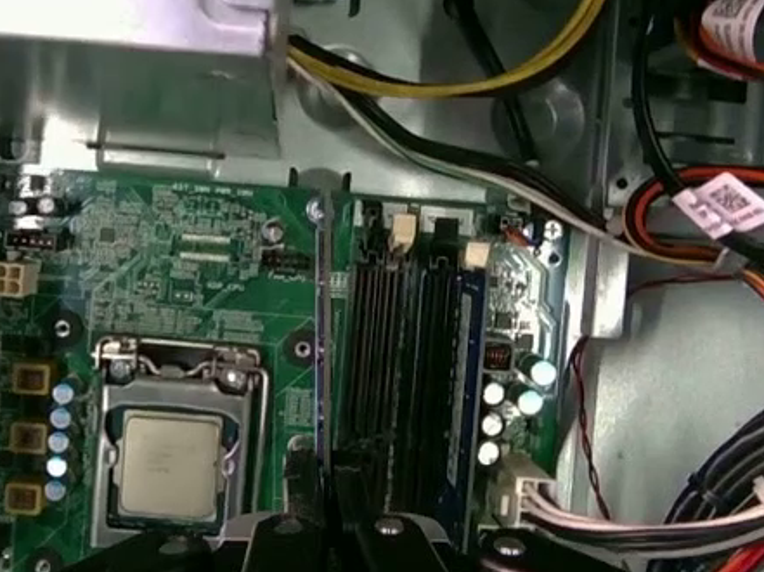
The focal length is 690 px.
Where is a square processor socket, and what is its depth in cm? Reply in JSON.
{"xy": [168, 470], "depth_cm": 21.0}
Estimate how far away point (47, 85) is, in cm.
10.7
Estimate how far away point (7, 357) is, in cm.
21.5
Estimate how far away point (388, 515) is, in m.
0.11
